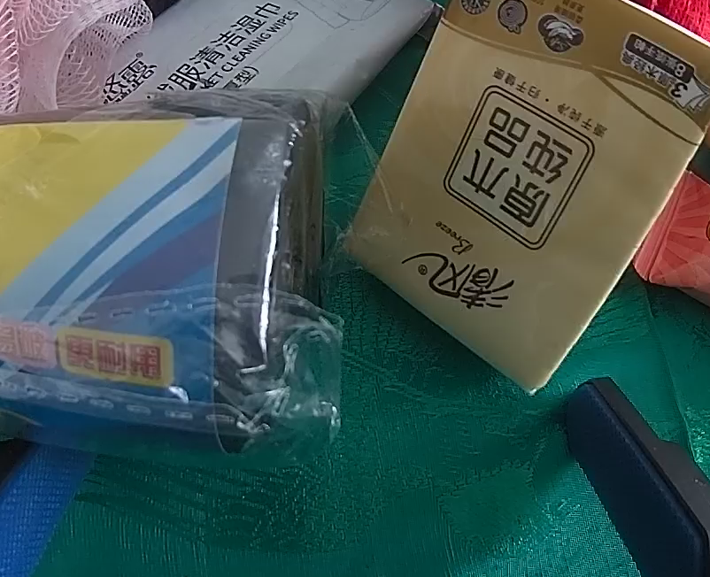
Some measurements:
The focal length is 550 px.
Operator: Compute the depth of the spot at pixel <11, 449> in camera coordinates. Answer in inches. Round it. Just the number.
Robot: 3
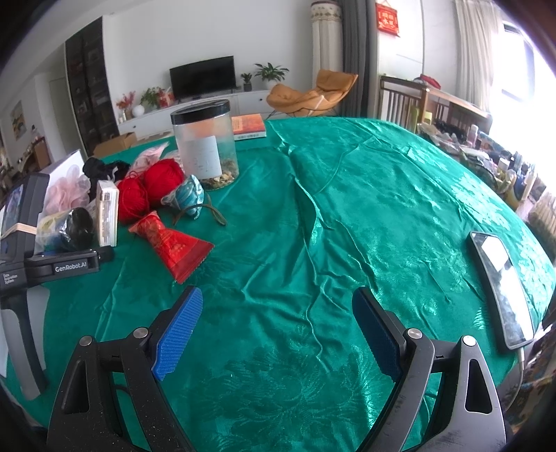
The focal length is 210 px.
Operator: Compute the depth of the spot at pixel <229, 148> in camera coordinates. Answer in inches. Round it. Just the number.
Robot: 12
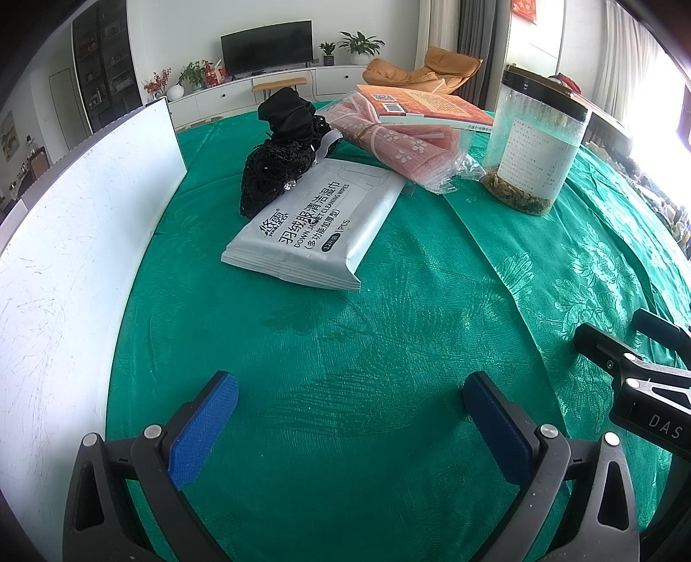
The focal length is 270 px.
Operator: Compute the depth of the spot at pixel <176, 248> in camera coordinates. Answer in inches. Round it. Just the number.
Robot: 6
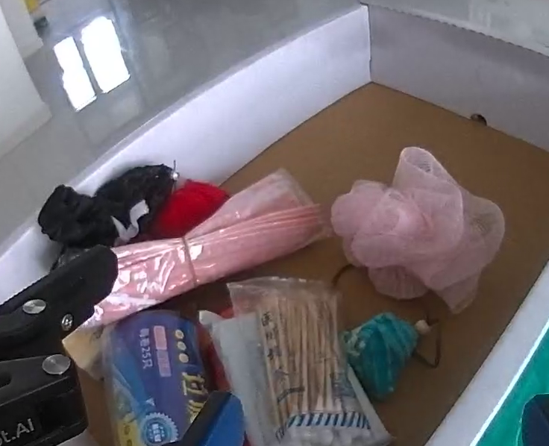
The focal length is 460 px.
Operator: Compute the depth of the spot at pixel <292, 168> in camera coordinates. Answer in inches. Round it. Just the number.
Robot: 14
